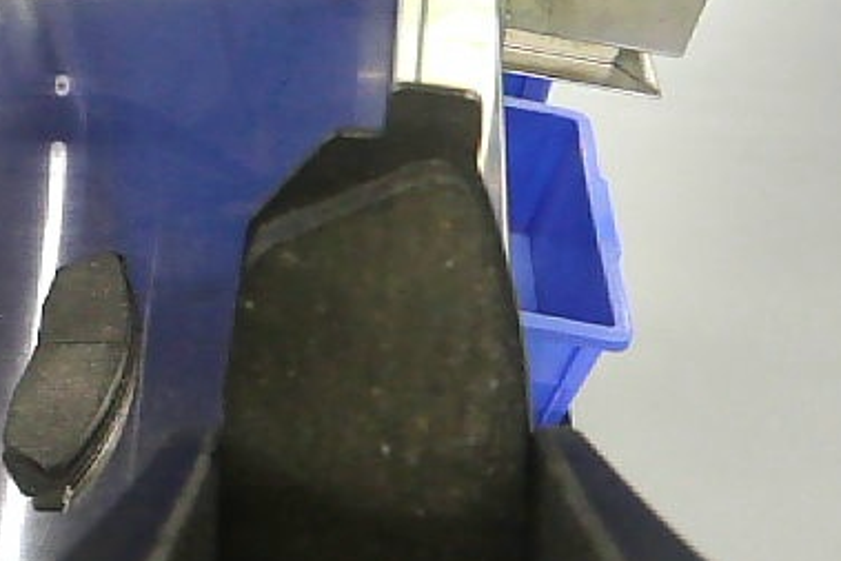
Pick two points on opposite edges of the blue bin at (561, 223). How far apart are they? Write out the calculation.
True size ≈ 31.2 cm
Edge pixels: (545, 106), (583, 381)
Size in pixels = √((583 - 545)² + (381 - 106)²) = 278 px
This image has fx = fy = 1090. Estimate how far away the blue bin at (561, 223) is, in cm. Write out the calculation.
Depth = focal length × true size / size in pixels = 1090 × 31.2 / 278 = 122.3 cm
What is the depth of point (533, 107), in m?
1.23
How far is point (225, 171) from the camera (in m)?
0.49
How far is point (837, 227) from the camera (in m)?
1.75
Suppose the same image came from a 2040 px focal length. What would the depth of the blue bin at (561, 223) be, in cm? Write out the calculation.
Depth = focal length × true size / size in pixels = 2040 × 31.2 / 278 = 228.9 cm
